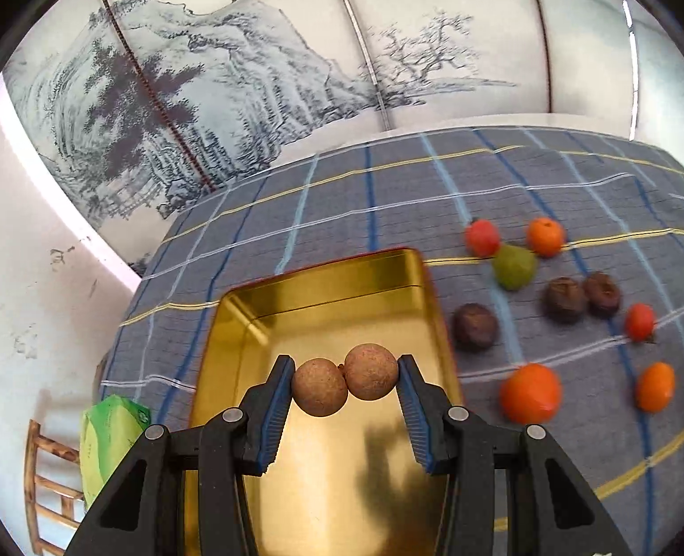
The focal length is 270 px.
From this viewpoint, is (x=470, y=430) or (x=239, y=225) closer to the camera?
(x=470, y=430)

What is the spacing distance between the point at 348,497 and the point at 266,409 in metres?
0.12

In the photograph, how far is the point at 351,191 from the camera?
370mm

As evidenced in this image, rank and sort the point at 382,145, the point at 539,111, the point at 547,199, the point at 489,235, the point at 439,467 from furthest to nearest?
the point at 539,111, the point at 382,145, the point at 547,199, the point at 489,235, the point at 439,467

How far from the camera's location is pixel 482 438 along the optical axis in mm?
60

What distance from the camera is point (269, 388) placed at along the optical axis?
0.293ft

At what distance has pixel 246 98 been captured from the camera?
1.688 ft

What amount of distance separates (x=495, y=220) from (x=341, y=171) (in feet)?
0.86

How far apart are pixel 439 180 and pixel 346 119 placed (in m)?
0.39

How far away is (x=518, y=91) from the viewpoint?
0.48 metres

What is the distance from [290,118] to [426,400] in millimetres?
669

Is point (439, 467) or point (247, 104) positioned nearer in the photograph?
point (439, 467)

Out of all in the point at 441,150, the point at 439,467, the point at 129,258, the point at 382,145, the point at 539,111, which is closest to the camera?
the point at 439,467

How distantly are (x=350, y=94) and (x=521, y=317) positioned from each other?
1.988 ft

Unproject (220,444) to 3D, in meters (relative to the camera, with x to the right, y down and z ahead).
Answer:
(-0.033, 0.045, 0.059)

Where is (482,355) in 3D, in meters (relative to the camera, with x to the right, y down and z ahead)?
(0.102, 0.055, 0.174)

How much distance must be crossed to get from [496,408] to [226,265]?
344 millimetres

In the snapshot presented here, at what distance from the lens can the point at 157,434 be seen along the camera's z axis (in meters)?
0.06

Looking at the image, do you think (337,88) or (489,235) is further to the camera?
(337,88)

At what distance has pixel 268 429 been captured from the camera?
7.1 centimetres

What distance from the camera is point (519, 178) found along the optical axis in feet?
0.95

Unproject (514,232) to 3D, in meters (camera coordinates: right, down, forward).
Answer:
(0.174, -0.048, 0.236)

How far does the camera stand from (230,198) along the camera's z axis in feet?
1.68
